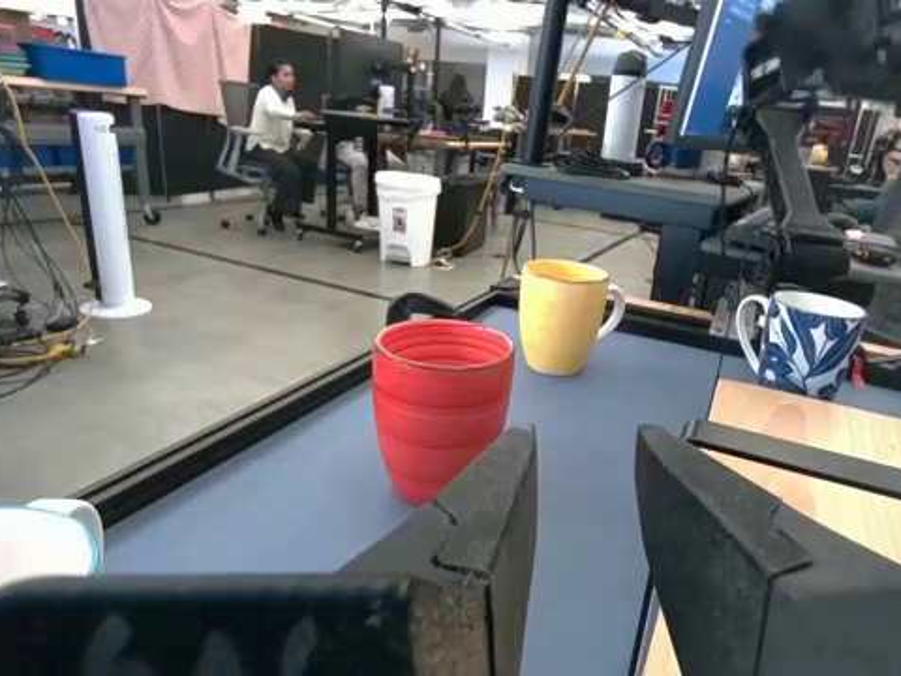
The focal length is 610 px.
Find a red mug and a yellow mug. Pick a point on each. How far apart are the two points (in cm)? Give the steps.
Red mug: pixel (434, 421), depth ≈ 36.2 cm
Yellow mug: pixel (567, 288), depth ≈ 57.7 cm
Offset across the image ≈ 13.4 cm
Depth offset = 57.7 − 36.2 = 21.5 cm
Total distance = √(offset across the image² + depth offset²) = √(13.4² + 21.5²) = 25.3 cm
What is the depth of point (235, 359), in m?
2.294
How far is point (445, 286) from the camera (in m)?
3.396
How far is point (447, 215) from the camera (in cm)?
385.3
